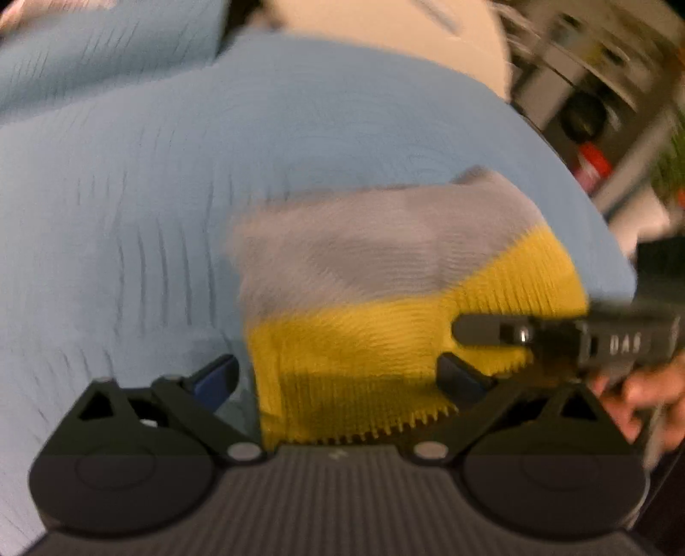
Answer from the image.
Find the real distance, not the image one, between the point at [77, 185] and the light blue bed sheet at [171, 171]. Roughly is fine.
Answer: 99 mm.
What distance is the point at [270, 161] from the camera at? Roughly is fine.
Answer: 276 mm.
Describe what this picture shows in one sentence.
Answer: A grey and yellow ribbed knit item is held over a light blue fabric surface, with dark gripper parts in the foreground and a hand at the right edge.
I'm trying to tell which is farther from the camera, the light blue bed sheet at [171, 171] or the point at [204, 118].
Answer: The point at [204, 118].
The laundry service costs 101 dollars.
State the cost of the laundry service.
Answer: 101 dollars
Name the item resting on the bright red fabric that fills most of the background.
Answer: The fabric filling most of the background is light blue, not red, and a grey and yellow knit item is in front of it.
